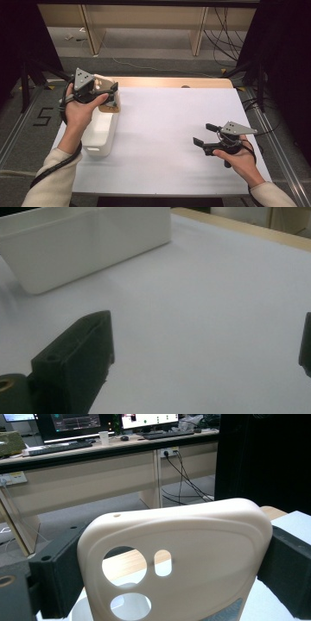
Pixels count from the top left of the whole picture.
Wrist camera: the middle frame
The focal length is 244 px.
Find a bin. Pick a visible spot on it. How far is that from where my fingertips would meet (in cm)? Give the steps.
Where the fingertips would meet: at (203, 321), depth ≈ 11.2 cm
Bin: at (82, 235), depth ≈ 35.1 cm
Forward = object depth - fingertip depth = 35.1 - 11.2 = 23.9 cm
Right of the fingertips ≈ -15.6 cm
Down from the fingertips ≈ -11.1 cm
Straight-line distance = √(forward² + right² + down²) = √(23.9² + (-15.6)² + (-11.1)²) = 30.6 cm
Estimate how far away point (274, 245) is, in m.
0.423
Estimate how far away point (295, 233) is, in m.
2.107
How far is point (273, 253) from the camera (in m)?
0.401
